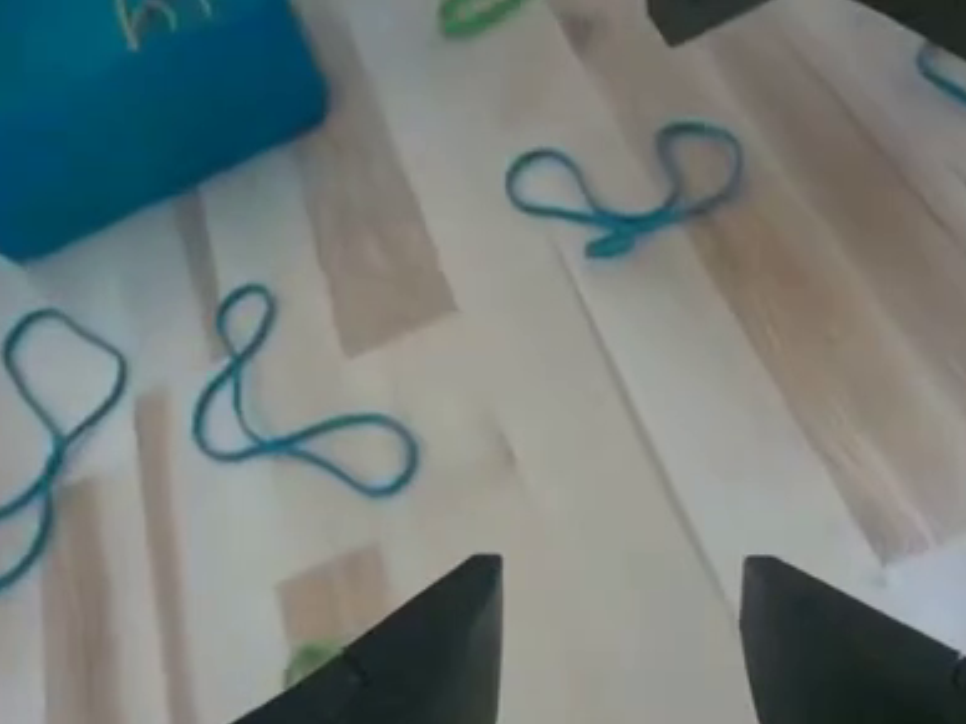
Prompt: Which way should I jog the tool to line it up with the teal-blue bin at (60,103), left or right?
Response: Left

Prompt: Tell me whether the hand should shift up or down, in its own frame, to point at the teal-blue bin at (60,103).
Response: Up

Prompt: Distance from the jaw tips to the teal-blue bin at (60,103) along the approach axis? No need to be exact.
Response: 24 cm

